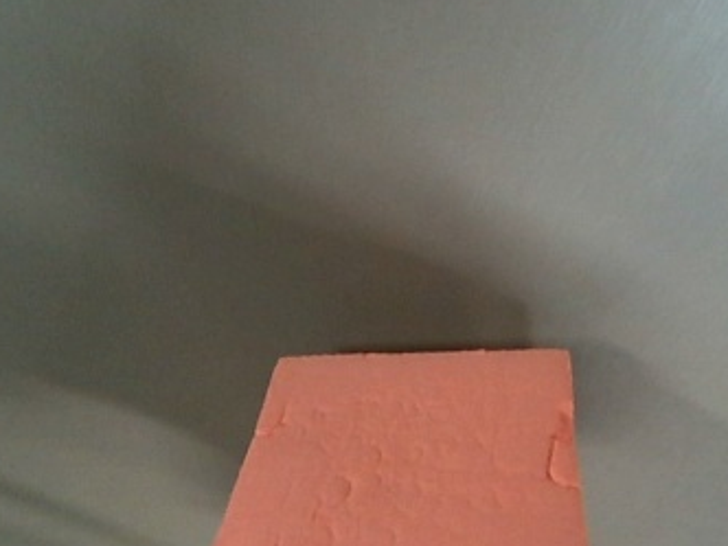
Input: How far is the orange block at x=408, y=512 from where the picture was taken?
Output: 5.5 inches
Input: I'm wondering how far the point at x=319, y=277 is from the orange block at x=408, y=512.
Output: 2.4 inches
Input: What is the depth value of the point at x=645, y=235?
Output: 6.5 inches
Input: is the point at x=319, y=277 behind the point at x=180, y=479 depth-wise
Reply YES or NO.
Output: NO
